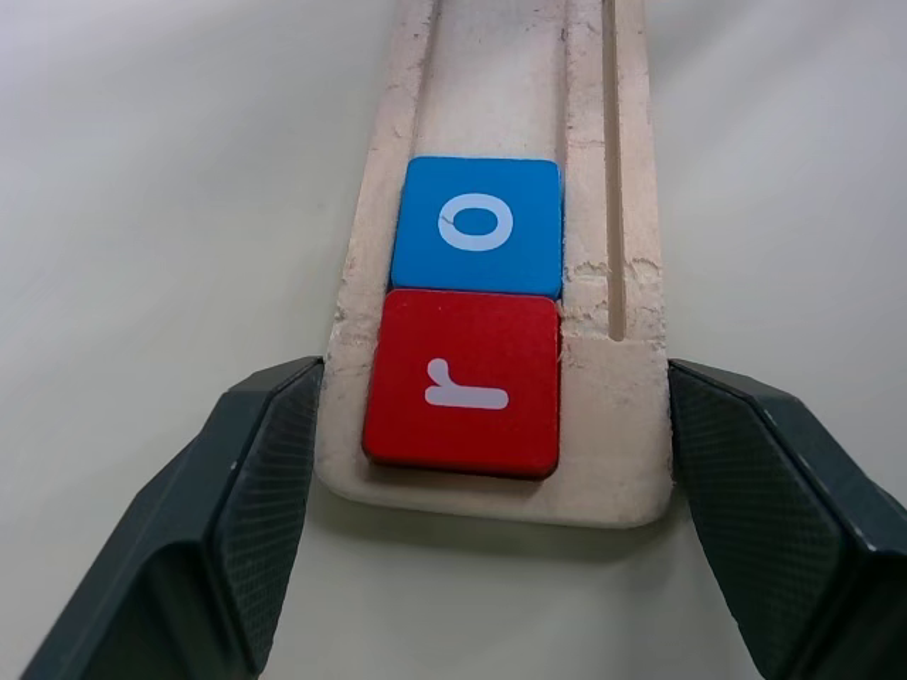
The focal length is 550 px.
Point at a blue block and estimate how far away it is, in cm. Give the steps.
Location: (479, 218)
Endpoints: (400, 218), (562, 230)
Size in pixels = √((562 - 400)² + (230 - 218)²) = 162 px
Actual size ≈ 3.2 cm
Distance = focal length × actual size / size in pixels = 550 × 3.2 / 162 = 10.9 cm
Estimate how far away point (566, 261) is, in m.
0.110
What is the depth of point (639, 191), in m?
0.118
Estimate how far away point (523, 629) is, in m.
0.094
